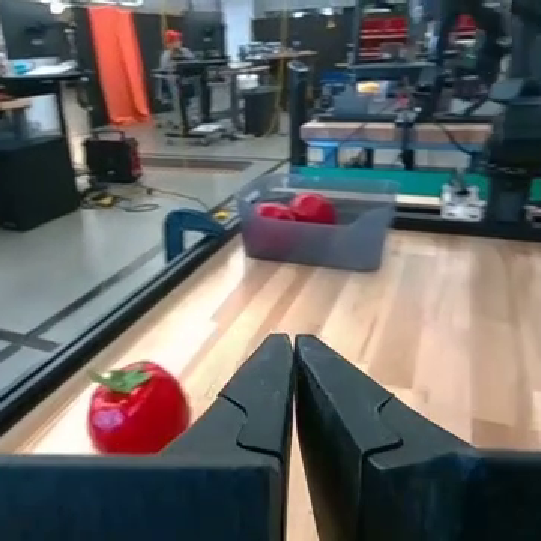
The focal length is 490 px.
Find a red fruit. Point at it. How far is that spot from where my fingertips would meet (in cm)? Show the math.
Where the fingertips would meet: pixel (296, 359), depth ≈ 11.0 cm
Red fruit: pixel (139, 412), depth ≈ 29.5 cm
Forward = object depth - fingertip depth = 29.5 - 11.0 = 18.5 cm
Right of the fingertips ≈ -7.8 cm
Down from the fingertips ≈ 6.5 cm
Straight-line distance = √(forward² + right² + down²) = √(18.5² + (-7.8)² + 6.5²) = 21.1 cm
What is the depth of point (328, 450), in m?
0.074
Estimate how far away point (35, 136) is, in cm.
374.5
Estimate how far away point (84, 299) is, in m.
2.521
